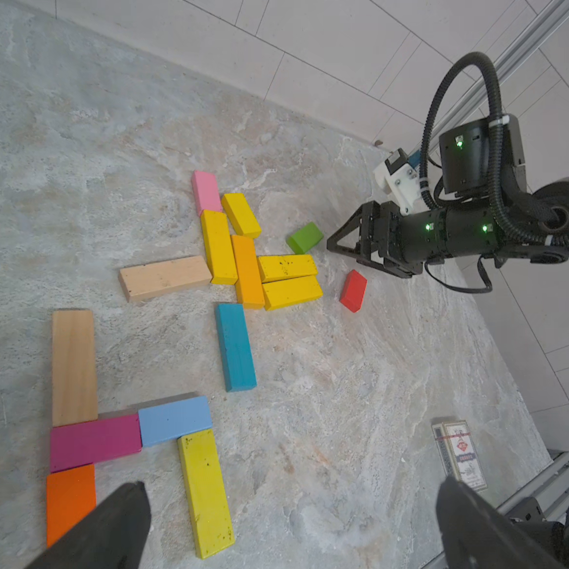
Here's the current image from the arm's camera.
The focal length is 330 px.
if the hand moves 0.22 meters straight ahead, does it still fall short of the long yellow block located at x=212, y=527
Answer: No.
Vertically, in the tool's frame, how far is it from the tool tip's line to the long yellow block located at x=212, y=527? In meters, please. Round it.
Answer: 0.17 meters down.
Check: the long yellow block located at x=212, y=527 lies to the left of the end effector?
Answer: Yes.
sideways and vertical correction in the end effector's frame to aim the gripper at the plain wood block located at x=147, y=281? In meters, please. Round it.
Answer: 0.14 meters to the left, 0.04 meters down.
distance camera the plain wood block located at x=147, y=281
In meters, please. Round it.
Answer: 0.32 meters.
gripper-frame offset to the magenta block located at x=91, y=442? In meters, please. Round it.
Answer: 0.15 meters to the left, 0.11 meters down, 0.11 meters forward.
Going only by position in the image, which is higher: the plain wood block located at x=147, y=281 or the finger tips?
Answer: The plain wood block located at x=147, y=281.
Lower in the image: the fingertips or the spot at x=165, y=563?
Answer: The spot at x=165, y=563.
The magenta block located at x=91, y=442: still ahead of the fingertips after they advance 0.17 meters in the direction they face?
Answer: No.
